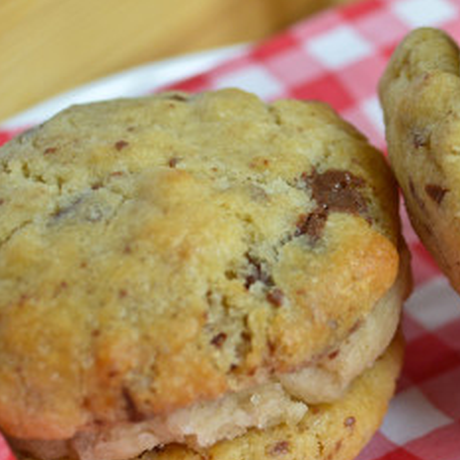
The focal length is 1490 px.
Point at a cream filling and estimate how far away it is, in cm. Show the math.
Location: (245, 401)
Edges: (28, 453), (395, 330)
Size in the image = sqrt((395 - 28)**2 + (453 - 330)**2) = 387 px
True size ~ 5.7 cm
Depth = focal length * true size / size in the image = 1490 * 5.7 / 387 = 21.9 cm
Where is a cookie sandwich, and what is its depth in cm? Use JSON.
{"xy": [166, 305], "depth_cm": 20.9}
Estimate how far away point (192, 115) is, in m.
0.246
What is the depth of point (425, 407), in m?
0.254
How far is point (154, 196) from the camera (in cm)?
22.1
